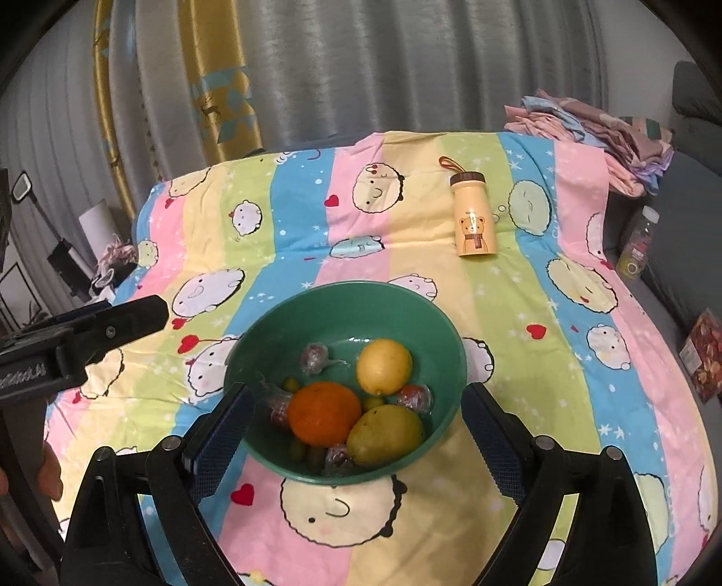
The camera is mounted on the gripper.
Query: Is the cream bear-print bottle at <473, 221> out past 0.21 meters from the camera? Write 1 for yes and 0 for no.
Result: 1
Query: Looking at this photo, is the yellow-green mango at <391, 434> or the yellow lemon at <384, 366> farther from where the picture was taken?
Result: the yellow lemon
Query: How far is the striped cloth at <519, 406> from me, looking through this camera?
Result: approximately 0.233 meters
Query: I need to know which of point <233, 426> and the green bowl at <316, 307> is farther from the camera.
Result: the green bowl at <316, 307>
